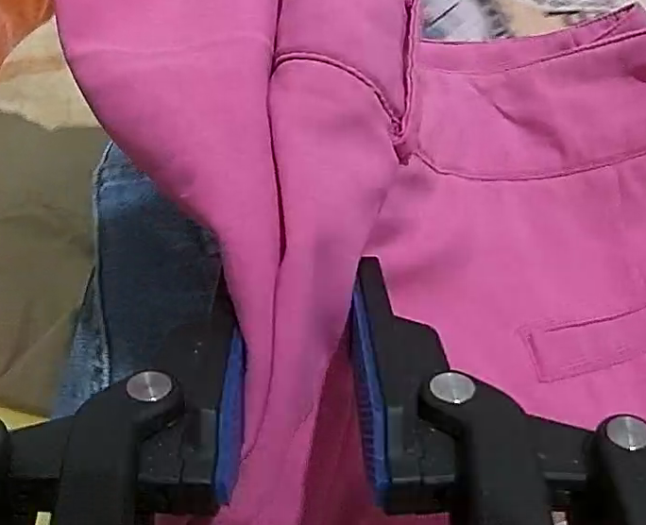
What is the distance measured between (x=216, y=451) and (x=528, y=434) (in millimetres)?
42

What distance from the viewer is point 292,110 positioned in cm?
11.1

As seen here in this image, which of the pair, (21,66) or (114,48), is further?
(21,66)

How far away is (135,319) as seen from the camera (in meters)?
0.20

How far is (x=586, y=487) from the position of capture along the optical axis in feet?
0.23

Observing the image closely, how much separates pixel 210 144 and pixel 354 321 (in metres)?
0.04

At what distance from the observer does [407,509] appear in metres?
0.07

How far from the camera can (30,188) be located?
26.5 centimetres

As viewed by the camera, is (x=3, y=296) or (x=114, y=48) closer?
(x=114, y=48)

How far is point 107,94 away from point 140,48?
0.51 inches

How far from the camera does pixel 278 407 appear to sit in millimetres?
102

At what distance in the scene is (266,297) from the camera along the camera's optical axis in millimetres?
101

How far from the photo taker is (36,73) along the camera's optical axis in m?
0.38

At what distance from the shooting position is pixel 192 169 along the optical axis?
10.5 cm

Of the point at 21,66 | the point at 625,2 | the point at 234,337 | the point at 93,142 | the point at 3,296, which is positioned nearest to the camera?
the point at 234,337

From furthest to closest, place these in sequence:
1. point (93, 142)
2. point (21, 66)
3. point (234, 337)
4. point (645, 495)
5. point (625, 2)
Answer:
point (625, 2) > point (21, 66) > point (93, 142) > point (234, 337) > point (645, 495)

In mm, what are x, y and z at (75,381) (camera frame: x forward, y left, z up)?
(198, 89, -48)

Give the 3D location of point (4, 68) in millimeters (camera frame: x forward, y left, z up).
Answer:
(395, 257, 144)

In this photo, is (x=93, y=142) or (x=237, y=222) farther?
(x=93, y=142)

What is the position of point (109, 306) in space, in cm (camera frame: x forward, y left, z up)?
(20.1, 7.7, -1.8)

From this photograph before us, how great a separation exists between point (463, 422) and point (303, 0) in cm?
9.5

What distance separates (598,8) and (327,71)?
1.561 feet
